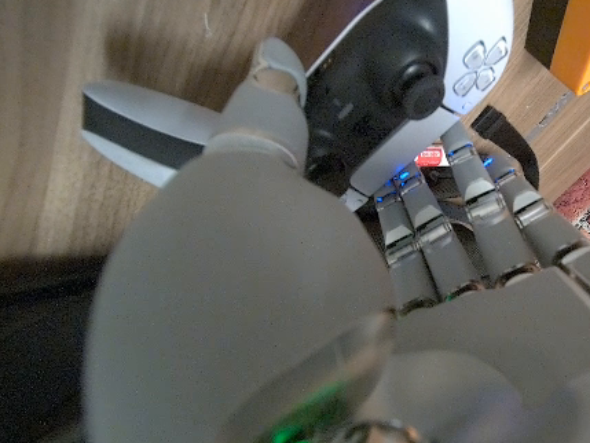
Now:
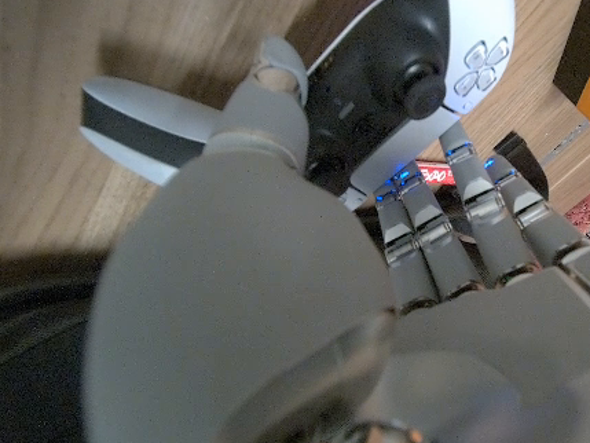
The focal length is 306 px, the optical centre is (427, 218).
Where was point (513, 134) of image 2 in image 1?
[489, 108]
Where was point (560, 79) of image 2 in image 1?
[531, 43]
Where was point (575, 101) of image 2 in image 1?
[548, 64]
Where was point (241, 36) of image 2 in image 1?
[157, 17]
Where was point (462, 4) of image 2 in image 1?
moved
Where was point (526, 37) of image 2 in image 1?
out of view
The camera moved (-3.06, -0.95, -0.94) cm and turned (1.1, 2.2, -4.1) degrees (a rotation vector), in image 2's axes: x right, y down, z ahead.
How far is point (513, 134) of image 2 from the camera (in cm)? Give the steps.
Same point in image 1: (489, 108)
Lens distortion: small, but non-square pixels can throw off triangulation
Estimated depth: about 30.0 cm
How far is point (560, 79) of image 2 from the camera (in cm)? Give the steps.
Same point in image 1: (531, 43)
Lens distortion: small, but non-square pixels can throw off triangulation
Estimated depth: about 26.3 cm
